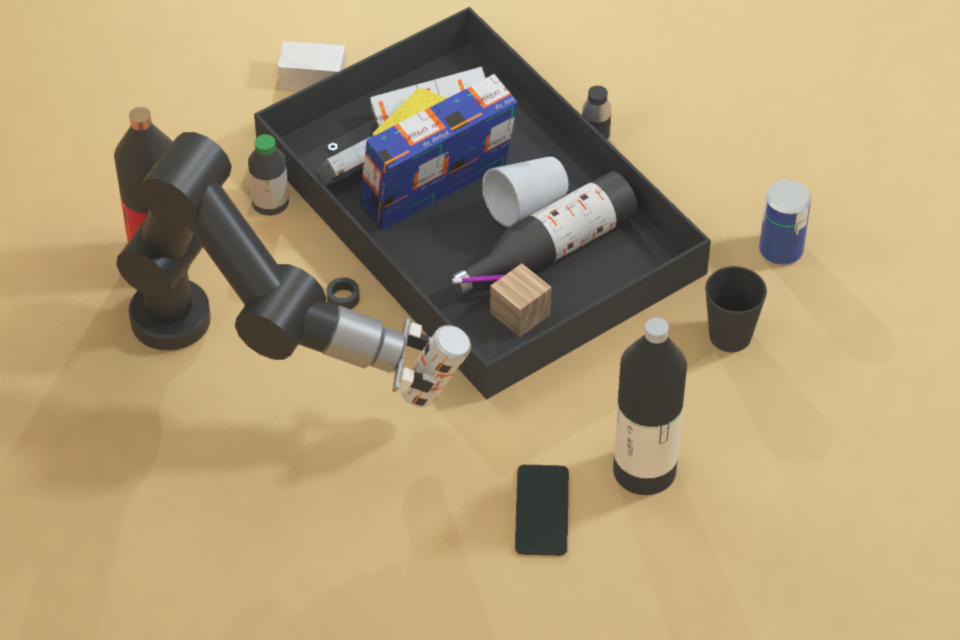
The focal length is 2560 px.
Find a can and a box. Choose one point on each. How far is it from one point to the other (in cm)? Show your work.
Can: pixel (438, 363), depth ≈ 343.3 cm
Box: pixel (437, 151), depth ≈ 371.8 cm
Gap across the image ≈ 30.3 cm
Depth gap = 371.8 - 343.3 = 28.5 cm
Straight-line distance = √(gap across the image² + depth gap²) = √(30.3² + 28.5²) = 41.6 cm
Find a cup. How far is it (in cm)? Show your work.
Location: (523, 188)
Opposite edges: (486, 204), (562, 166)
Size in the image = √((562 - 486)² + (204 - 166)²) = 85 px
Actual size ≈ 12.6 cm
Distance from the camera = focal length · actual size / size in the image = 2560 · 12.6 / 85 = 379.5 cm
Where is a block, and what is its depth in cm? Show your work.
Location: (520, 300)
Opposite edges: (497, 281), (543, 319)
Size in the image = √((543 - 497)² + (319 - 281)²) = 60 px
Actual size ≈ 8.9 cm
Distance from the camera = focal length · actual size / size in the image = 2560 · 8.9 / 60 = 379.7 cm
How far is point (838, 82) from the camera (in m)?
4.005
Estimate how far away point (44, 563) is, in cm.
342.9
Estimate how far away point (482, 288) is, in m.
3.732
